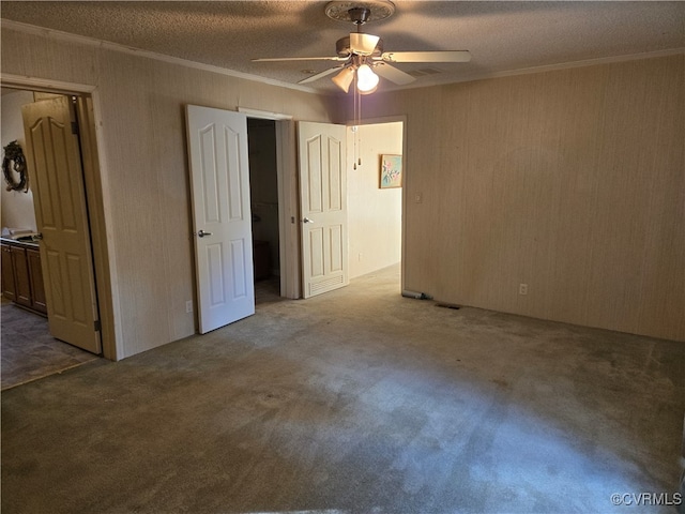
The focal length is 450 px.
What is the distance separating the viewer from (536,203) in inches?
175

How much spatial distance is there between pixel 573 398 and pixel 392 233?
4.50 m

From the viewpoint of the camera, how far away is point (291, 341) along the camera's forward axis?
398 centimetres

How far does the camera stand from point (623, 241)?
13.3 feet

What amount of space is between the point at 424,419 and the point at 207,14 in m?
2.80

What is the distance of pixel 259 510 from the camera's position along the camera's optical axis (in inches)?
77.7

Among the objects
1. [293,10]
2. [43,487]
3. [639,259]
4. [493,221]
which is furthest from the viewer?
[493,221]

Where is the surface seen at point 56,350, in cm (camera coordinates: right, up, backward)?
(-246, -80, -384)

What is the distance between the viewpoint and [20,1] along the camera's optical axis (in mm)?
2516

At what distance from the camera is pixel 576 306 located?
4.36 metres

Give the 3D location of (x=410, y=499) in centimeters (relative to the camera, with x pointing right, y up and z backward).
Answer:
(31, -110, -203)

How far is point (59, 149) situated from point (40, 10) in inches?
46.5

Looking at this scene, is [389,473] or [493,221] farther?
[493,221]

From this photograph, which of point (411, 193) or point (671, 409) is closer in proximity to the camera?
point (671, 409)

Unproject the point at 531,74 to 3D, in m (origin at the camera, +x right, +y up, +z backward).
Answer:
(1.82, 1.76, -4.30)

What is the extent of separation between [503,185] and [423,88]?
141 centimetres

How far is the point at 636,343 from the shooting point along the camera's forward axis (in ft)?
12.7

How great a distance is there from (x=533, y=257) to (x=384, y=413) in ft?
8.66

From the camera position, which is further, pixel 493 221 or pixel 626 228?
pixel 493 221

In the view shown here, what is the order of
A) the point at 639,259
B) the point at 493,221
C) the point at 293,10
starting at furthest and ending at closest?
the point at 493,221 > the point at 639,259 > the point at 293,10

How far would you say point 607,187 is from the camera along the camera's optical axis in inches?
160

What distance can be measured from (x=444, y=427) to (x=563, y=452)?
0.62 m

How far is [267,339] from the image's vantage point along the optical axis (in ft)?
13.2
